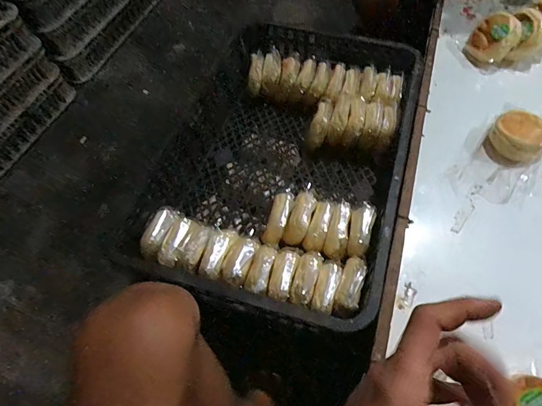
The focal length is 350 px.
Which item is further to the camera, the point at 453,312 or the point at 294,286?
the point at 294,286

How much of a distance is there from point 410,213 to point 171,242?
0.387 m

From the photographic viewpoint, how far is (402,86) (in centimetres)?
72.8

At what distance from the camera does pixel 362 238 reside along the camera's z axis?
1.850ft

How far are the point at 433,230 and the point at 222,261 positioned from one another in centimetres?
33.1

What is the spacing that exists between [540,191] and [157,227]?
0.622m

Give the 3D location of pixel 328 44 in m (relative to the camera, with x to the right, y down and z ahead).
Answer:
(0.134, -0.371, 0.805)

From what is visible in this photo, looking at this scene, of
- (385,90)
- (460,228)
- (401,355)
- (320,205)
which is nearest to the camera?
(401,355)

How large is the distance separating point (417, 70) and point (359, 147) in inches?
7.74

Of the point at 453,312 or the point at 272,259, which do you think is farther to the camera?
the point at 272,259

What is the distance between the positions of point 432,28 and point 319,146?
1.237 ft

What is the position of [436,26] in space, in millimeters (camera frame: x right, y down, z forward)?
(370, -395, 748)

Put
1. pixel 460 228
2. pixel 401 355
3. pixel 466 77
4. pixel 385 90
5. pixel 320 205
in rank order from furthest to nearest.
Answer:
pixel 385 90 > pixel 466 77 > pixel 320 205 > pixel 460 228 > pixel 401 355

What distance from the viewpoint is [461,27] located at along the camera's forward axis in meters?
0.755

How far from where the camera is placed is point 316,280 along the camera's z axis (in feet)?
1.742

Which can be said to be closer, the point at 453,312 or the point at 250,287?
the point at 453,312

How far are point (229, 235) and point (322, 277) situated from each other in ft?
0.541

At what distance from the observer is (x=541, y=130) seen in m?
0.529

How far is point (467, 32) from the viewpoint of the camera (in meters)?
0.746

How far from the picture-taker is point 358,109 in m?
0.700

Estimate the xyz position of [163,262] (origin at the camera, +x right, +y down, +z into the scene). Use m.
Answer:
(-0.167, 0.094, 0.568)

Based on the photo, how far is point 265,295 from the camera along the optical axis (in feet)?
1.748

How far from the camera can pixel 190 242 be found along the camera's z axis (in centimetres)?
57.8
